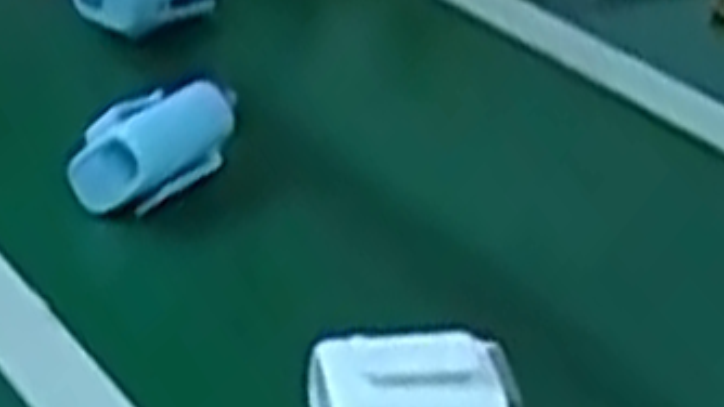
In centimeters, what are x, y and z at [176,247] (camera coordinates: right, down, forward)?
(-10.6, 2.5, 99.3)

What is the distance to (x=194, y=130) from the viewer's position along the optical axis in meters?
0.98

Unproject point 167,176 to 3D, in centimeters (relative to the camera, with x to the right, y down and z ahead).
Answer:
(-10.9, -1.5, 97.2)

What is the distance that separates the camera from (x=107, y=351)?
972 mm

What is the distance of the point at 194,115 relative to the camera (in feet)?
3.19

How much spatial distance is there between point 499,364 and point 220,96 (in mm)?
293

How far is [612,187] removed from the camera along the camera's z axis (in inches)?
43.73

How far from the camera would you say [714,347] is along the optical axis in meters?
1.00

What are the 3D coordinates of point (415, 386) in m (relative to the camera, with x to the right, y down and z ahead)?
(0.022, 0.078, 0.742)

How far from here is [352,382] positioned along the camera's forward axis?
2.428 ft

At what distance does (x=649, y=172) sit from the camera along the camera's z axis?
3.599 feet

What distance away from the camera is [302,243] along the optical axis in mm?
985

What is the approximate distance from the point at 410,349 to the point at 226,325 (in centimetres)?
25.0

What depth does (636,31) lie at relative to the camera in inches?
48.32
